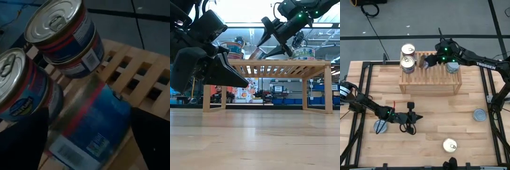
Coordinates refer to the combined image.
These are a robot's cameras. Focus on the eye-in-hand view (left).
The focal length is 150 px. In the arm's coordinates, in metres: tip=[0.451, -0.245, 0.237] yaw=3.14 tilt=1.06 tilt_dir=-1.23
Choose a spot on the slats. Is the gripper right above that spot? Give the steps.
Slats: at (169, 89)
Going straight down, the gripper lands at: (96, 116)
Offset right in the image ≈ 0.058 m
Offset up in the image ≈ 0.039 m
Image right, in the arm's axes = (cos(yaw), sin(yaw)) = (cos(3.14), sin(3.14)) = (-1.000, 0.002)
Image up, in the arm's axes = (-sin(yaw), cos(yaw)) = (-0.002, -1.000)
Move = offset right × image right + offset up × image up = 0.058 × (-1.000, 0.002) + 0.039 × (-0.002, -1.000) = (-0.058, -0.039) m
Goal = tip + move = (0.451, -0.245) + (-0.058, -0.039) = (0.393, -0.284) m
Length of the move = √((-0.058)² + (-0.039)²) = 0.070 m
Lined up (within 0.02 m)? 0.070 ≥ 0.02, so no
